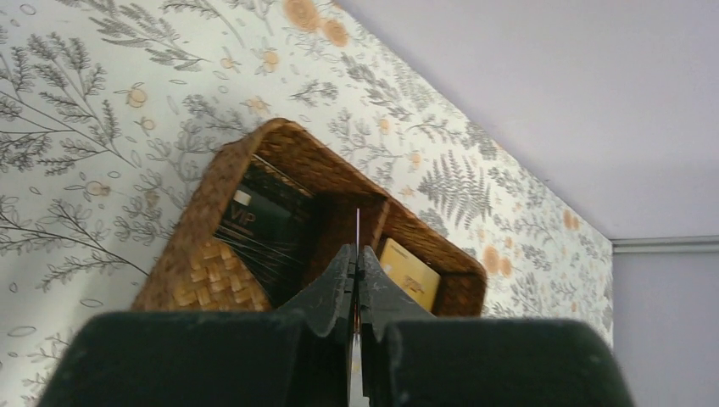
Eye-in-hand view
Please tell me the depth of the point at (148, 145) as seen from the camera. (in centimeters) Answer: 24.8 cm
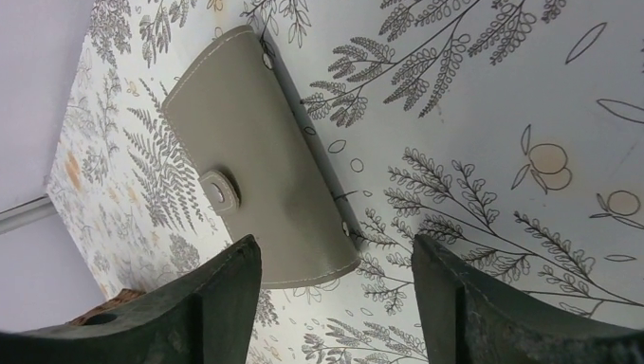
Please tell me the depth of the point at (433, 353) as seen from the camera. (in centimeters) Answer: 11.2 cm
